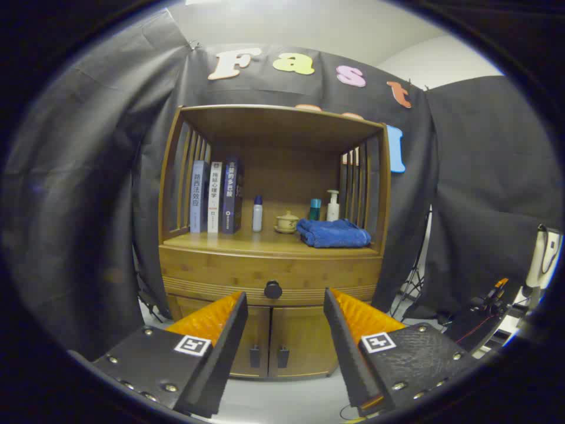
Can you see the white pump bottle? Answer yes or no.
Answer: yes
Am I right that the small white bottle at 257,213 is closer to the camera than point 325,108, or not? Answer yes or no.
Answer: yes
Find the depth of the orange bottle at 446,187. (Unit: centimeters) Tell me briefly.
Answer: I can't spot any orange bottle.
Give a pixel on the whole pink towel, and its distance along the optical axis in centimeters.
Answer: I can't see the whole pink towel here.
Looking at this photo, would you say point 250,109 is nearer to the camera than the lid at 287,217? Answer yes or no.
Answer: yes
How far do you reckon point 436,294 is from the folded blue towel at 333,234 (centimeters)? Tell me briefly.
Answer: The distance separating point 436,294 and the folded blue towel at 333,234 is roughly 110.0 cm.
